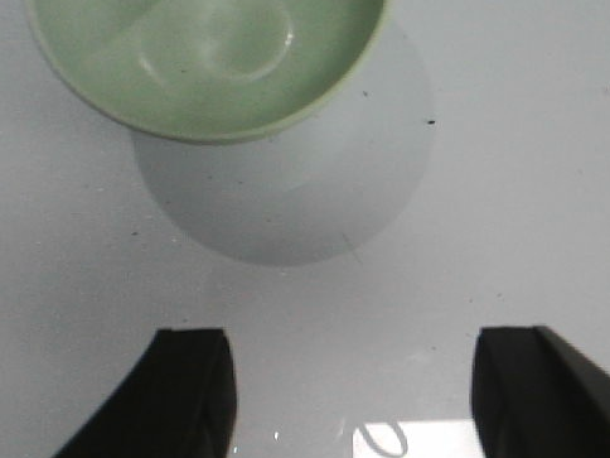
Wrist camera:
The depth at the surface at (x=138, y=348) is 268 mm.
The z-distance from the camera to the surface at (x=319, y=67) is 270 mm.
Comparing the surface at (x=219, y=430) and the surface at (x=114, y=39), the more distant object is the surface at (x=114, y=39).
The front-to-back separation from the surface at (x=526, y=390) back to the surface at (x=52, y=256) is 180 mm.
